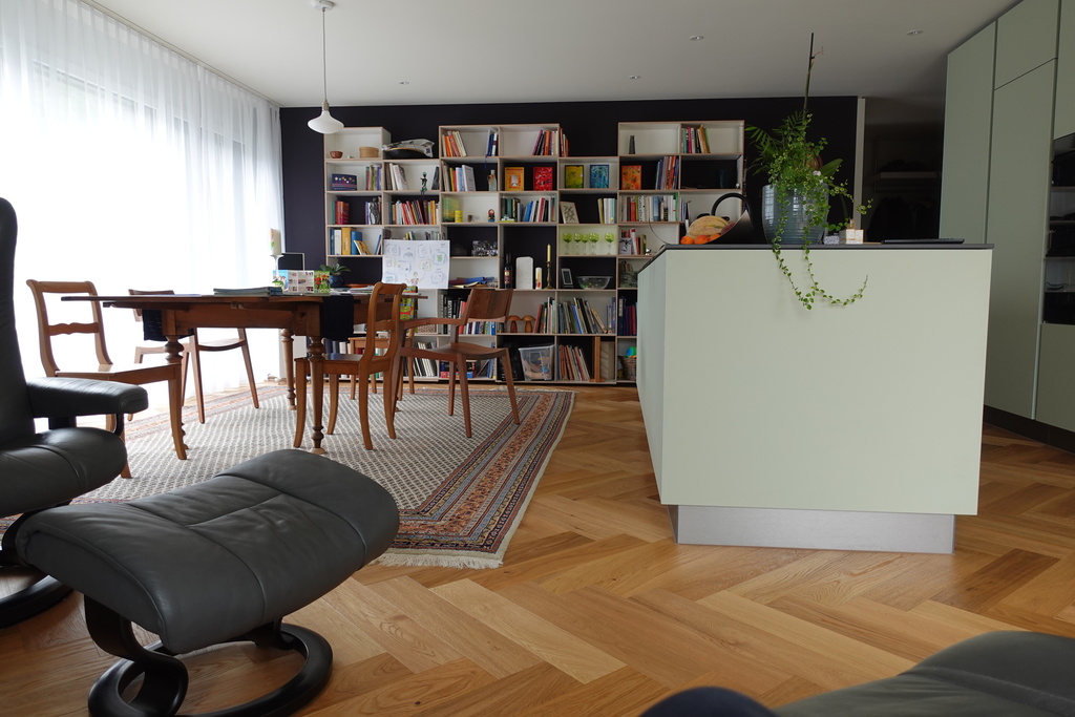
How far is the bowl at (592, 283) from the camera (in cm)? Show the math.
Opposite edges: (577, 279), (611, 279)
True size ≈ 30.2 cm
Apparent size = 611 − 577 = 34 px
Focal length ≈ 720 px
Distance from the camera = focal length × true size ÷ apparent size = 720 × 30.2 ÷ 34 = 639.5 cm
